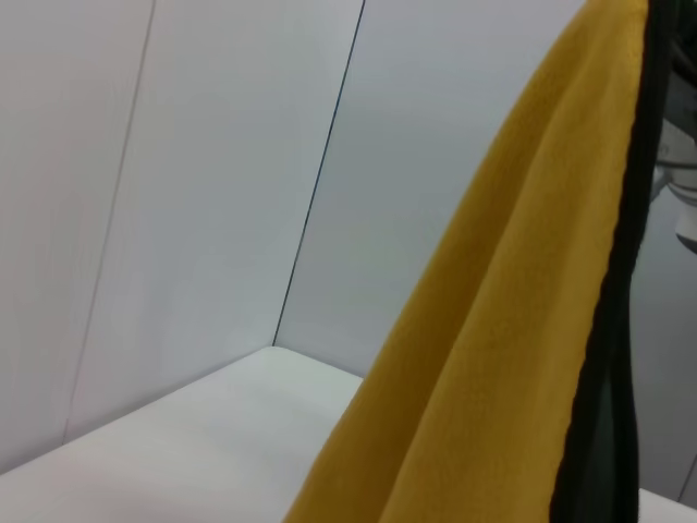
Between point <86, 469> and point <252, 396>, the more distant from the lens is point <252, 396>.
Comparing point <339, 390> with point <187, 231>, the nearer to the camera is point <187, 231>.
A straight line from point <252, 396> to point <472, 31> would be fifty centimetres long.
